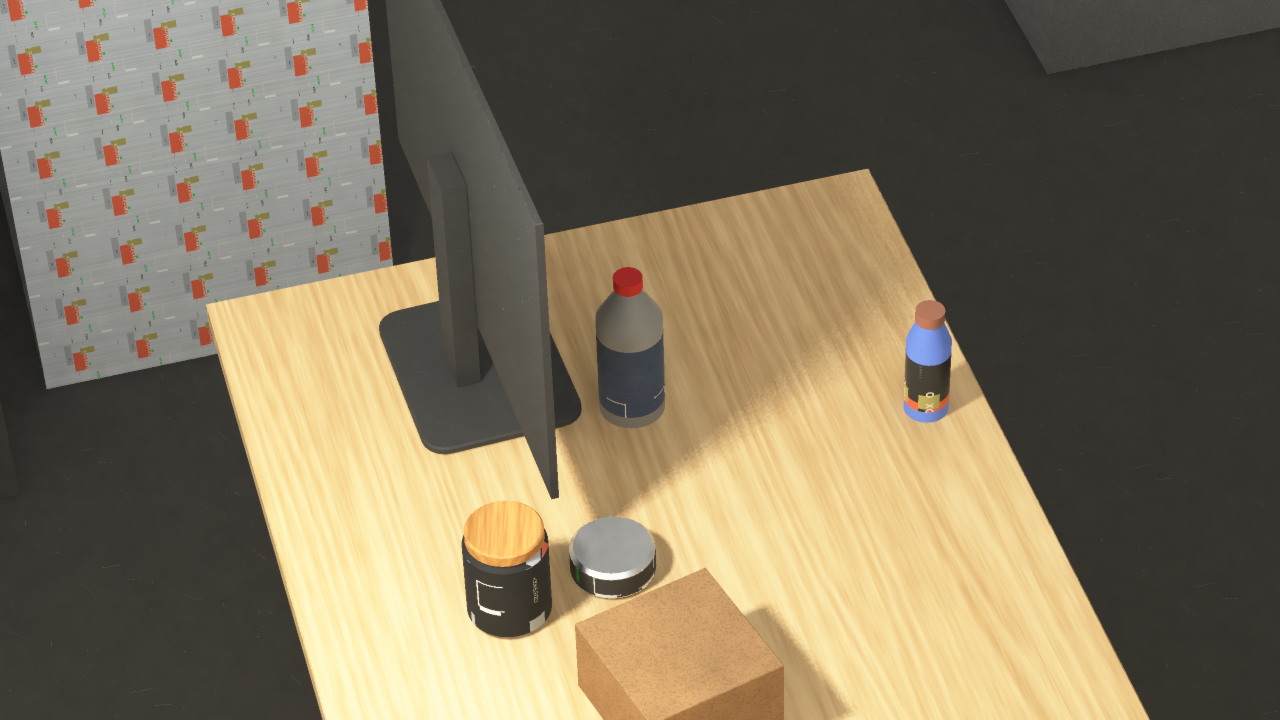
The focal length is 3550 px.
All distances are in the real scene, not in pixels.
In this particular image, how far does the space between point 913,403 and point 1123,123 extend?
55.89 inches

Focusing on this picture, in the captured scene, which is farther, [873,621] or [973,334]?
[973,334]

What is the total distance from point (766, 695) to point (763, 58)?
6.272 ft

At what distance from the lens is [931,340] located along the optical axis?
3.57m

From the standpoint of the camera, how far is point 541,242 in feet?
10.57

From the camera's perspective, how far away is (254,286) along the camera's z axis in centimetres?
458.3

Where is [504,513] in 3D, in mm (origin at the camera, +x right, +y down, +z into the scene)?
(-130, 147, 3403)

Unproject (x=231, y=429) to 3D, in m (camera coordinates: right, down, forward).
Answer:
(-0.522, 0.089, 4.546)

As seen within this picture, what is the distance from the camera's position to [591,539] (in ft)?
11.44

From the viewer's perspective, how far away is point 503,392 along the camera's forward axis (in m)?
3.67

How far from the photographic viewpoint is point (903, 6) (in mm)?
5144

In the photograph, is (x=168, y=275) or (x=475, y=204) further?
(x=168, y=275)

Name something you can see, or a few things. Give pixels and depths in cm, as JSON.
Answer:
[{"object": "monitor", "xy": [484, 262], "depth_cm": 350.7}, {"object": "bottle", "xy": [630, 353], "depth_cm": 357.3}]

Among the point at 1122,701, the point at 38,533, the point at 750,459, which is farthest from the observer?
the point at 38,533

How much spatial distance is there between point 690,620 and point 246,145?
4.328 feet

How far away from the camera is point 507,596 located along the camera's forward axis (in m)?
3.40

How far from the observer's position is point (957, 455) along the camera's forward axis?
3.61 metres

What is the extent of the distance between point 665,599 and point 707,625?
2.04 inches
